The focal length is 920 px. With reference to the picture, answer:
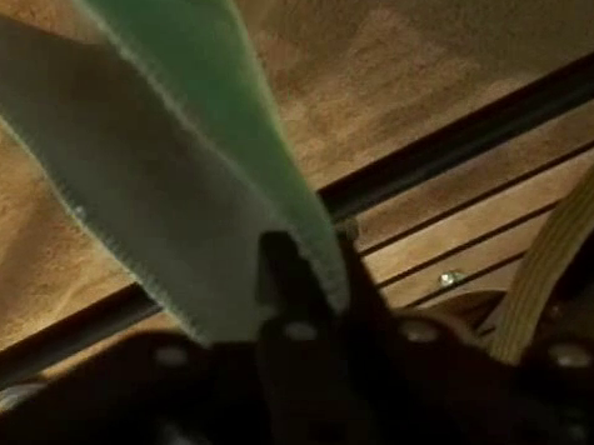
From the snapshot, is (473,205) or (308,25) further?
(473,205)

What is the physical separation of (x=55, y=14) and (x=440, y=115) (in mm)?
244

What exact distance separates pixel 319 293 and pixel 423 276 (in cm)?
55.9

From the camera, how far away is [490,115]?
326 mm

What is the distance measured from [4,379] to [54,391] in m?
0.26

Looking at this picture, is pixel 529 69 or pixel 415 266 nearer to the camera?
pixel 529 69

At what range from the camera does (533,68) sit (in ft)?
1.77

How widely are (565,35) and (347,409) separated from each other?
1.508 feet

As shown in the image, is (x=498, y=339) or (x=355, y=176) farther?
(x=498, y=339)

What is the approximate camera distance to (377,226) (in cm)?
62.1

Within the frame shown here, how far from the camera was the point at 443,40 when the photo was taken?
496 millimetres

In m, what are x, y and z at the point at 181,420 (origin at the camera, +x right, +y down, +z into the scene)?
(-0.015, 0.025, 0.117)

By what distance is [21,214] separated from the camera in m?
0.49

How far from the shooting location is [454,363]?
126 millimetres

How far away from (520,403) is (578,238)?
0.22 meters

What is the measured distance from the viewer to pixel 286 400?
0.11m

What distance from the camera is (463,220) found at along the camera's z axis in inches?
25.61

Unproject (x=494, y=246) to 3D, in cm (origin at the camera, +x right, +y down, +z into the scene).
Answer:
(13.8, 1.7, 69.6)

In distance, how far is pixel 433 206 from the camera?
0.62 meters

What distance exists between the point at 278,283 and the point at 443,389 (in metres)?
0.04

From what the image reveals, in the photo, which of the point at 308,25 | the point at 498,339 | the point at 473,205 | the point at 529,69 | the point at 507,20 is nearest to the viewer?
the point at 498,339

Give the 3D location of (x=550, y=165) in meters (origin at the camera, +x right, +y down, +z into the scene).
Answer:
(0.159, -0.037, 0.627)

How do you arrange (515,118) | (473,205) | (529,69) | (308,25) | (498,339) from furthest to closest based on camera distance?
(473,205), (529,69), (308,25), (498,339), (515,118)
